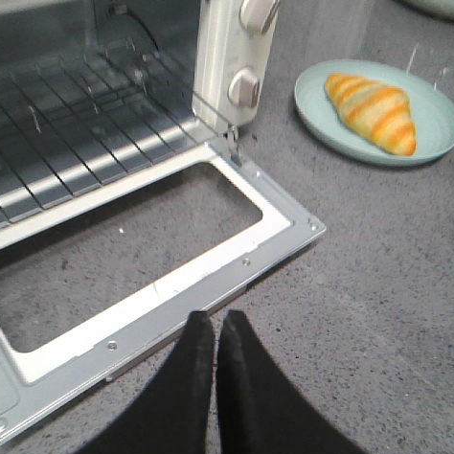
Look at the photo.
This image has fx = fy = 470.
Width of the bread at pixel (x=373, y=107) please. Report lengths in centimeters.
roughly 6.8 cm

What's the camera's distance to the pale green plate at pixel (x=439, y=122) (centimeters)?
roughly 58.9 cm

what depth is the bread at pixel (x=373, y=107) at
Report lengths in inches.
roughly 21.3 in

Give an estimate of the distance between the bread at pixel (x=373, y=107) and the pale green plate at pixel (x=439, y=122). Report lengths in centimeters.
roughly 10.8 cm

